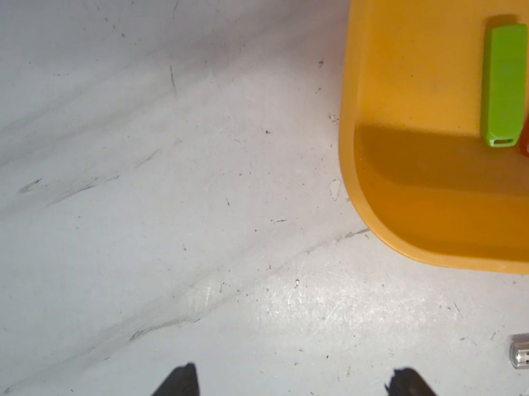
<question>Report the depth value at the green usb flash drive at (505, 64).
A) 0.18 m B) 0.32 m</question>
<answer>A</answer>
<question>Not the length, the width: how wide is the green usb flash drive at (505, 64)?
A) 0.02 m B) 0.04 m</question>
<answer>A</answer>
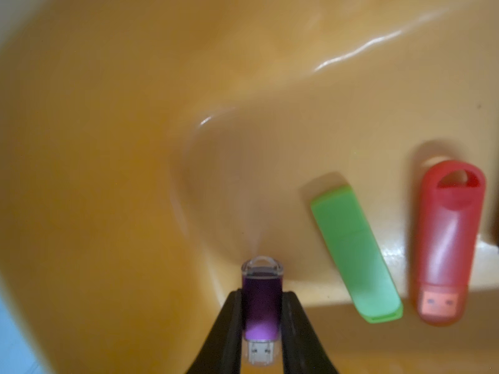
<question>Report the depth value at the purple usb flash drive at (262, 270).
A) 0.02 m B) 0.18 m C) 0.09 m D) 0.04 m</question>
<answer>C</answer>
